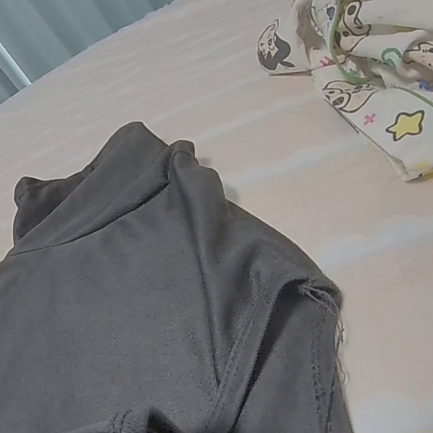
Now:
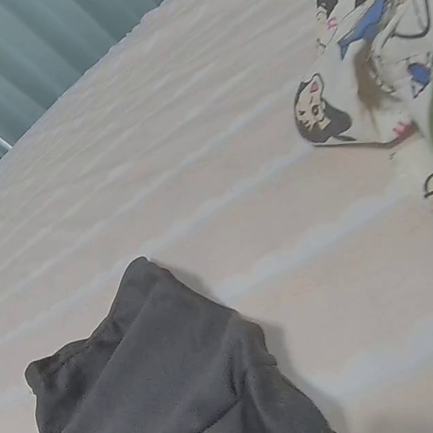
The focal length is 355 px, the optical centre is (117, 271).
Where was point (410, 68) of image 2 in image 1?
[327, 11]
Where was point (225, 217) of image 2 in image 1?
[193, 110]
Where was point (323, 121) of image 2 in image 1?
[273, 50]
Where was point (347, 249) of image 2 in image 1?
[266, 121]
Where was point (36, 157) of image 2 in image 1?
[56, 85]
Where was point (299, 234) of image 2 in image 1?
[238, 115]
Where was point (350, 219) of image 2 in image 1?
[274, 107]
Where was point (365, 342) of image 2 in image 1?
[261, 162]
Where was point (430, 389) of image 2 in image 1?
[298, 181]
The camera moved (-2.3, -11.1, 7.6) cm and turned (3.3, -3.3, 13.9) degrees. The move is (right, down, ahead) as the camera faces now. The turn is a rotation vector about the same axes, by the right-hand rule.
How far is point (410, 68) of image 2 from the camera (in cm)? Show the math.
Match in image 1: (327, 11)
Lens distortion: too large to triangulate
Depth ≈ 11.9 cm
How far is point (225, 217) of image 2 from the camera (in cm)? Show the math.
Match in image 1: (193, 110)
Lens distortion: too large to triangulate
Depth ≈ 24.2 cm
